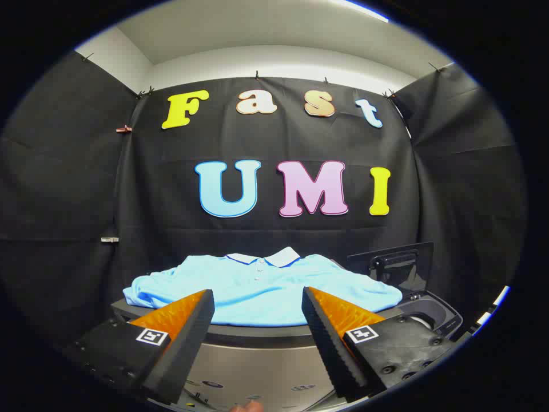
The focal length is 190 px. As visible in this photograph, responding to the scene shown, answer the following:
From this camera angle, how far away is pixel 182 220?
86.1 cm

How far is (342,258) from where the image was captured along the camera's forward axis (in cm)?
91.1

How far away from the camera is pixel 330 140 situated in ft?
3.149

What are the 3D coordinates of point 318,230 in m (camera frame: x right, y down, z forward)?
(0.223, 0.141, 0.914)

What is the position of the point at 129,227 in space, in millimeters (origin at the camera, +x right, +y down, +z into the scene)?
(-807, 130, 815)

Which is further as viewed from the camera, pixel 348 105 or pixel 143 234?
pixel 348 105

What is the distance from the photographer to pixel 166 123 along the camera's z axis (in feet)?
2.904

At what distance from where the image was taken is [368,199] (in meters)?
0.946

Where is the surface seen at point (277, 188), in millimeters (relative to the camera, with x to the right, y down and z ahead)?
(13, -98, 915)

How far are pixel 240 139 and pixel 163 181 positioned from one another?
483 millimetres

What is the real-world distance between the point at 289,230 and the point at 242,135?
24.34 inches

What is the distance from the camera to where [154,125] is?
2.882 ft

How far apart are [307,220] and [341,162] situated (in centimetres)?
41.2

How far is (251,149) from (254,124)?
0.180m

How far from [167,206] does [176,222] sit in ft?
0.372

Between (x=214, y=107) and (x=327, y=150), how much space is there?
706 millimetres

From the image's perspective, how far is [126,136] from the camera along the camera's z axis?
32.85 inches

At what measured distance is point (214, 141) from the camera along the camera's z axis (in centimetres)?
90.4

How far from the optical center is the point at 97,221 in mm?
663
